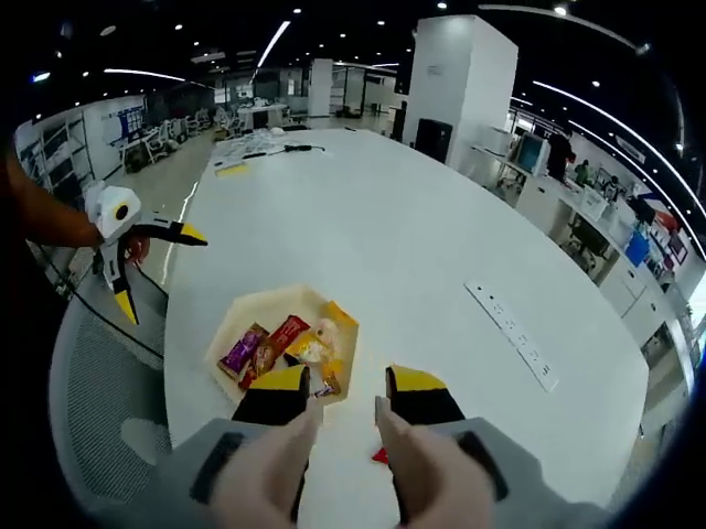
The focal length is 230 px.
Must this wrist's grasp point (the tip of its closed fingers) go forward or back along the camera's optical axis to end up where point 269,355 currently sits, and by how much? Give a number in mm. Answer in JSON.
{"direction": "forward", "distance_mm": 144}

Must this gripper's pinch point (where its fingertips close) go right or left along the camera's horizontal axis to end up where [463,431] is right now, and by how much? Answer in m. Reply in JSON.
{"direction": "right", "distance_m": 0.024}

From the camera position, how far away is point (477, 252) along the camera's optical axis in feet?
1.738

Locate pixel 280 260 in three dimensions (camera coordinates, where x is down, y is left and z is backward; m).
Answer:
(-0.011, 0.138, -0.447)

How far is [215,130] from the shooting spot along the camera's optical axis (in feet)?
15.139

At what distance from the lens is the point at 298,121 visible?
196.27 inches

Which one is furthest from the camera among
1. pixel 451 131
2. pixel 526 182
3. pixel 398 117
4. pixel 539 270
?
pixel 398 117

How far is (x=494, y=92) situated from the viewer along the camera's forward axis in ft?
6.170

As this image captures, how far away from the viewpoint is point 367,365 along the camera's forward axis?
0.307 m

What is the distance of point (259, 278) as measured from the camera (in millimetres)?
409

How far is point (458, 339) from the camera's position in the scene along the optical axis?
344 mm

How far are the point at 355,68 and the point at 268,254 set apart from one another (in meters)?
7.041

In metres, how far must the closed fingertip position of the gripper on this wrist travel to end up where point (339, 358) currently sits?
0.182

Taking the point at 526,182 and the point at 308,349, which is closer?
the point at 308,349

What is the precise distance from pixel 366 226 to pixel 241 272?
311mm

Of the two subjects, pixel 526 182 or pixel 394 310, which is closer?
pixel 394 310

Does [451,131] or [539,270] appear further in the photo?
[451,131]

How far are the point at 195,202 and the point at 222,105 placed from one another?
21.751 ft

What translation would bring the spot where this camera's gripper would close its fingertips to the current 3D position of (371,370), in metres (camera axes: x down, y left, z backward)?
(0.090, -0.018, -0.173)

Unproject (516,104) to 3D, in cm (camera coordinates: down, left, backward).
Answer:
(-465.2, -476.4, -411.1)

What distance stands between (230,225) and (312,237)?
224 millimetres

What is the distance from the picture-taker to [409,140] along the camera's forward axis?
2.896 metres

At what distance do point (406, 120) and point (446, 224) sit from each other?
3006mm

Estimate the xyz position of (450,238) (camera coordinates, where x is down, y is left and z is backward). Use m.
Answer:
(-0.072, -0.260, -0.563)

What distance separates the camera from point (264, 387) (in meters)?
0.079

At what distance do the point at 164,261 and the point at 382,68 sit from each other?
6.922m

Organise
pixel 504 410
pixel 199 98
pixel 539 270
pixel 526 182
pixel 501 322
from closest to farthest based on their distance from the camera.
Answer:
pixel 504 410 < pixel 501 322 < pixel 539 270 < pixel 526 182 < pixel 199 98
